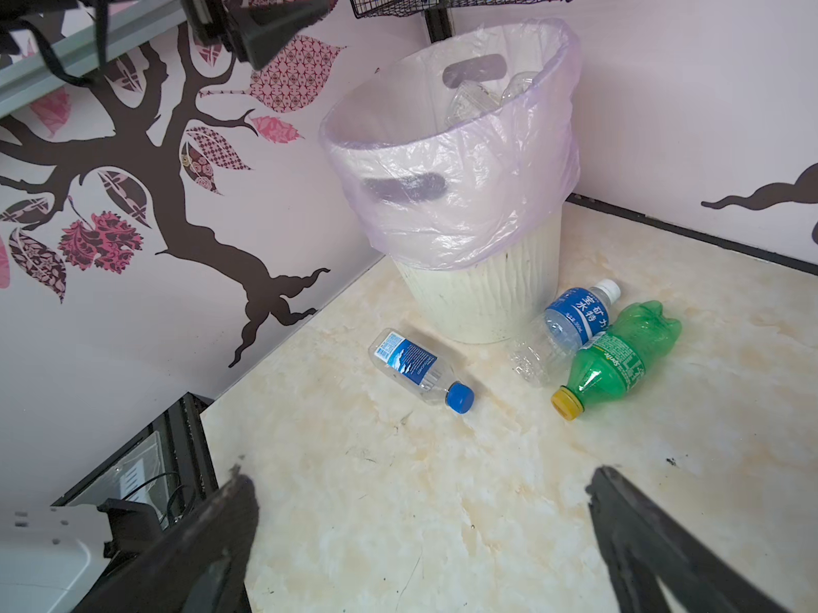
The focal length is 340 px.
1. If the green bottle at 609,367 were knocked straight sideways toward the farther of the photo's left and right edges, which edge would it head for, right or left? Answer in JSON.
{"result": "left"}
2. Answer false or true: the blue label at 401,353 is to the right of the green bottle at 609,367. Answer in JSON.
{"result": "false"}
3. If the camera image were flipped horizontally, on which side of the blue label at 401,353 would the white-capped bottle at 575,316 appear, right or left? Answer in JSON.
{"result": "left"}
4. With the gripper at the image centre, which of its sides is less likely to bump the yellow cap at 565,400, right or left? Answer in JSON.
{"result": "left"}
